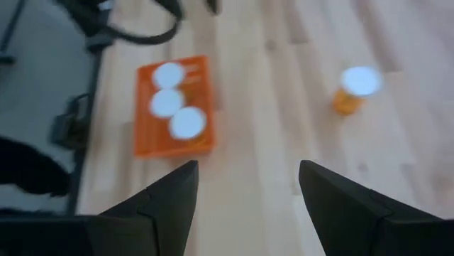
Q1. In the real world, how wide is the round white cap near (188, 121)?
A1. ~0.048 m

